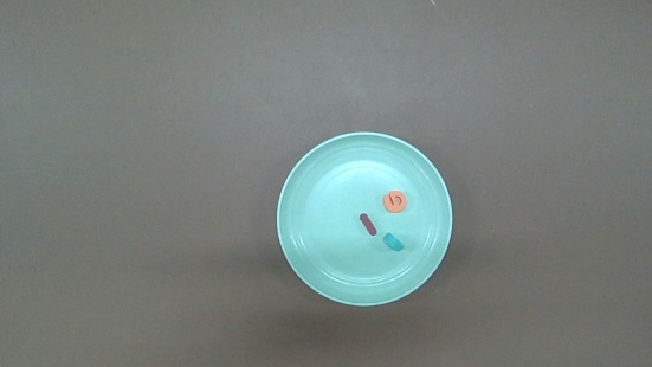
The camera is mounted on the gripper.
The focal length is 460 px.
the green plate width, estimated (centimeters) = 19.6
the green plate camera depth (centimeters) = 52.8
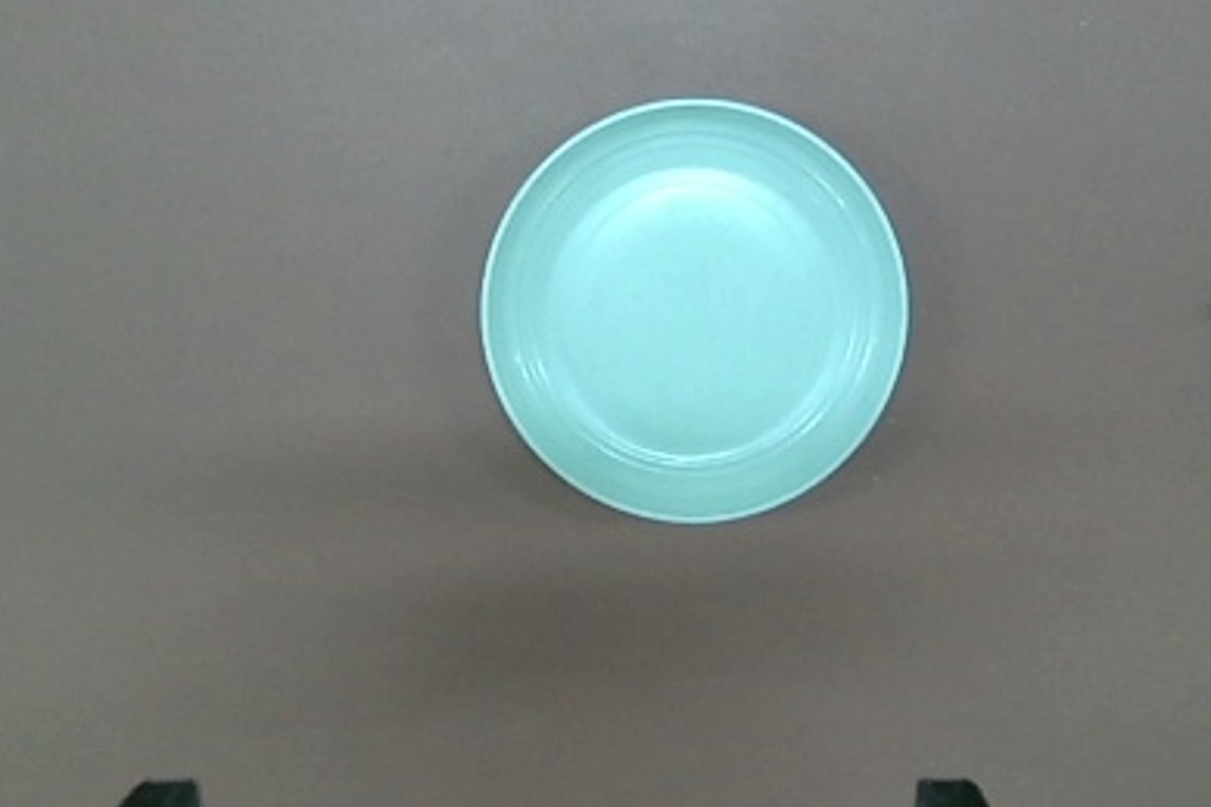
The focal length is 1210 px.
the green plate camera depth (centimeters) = 57.7
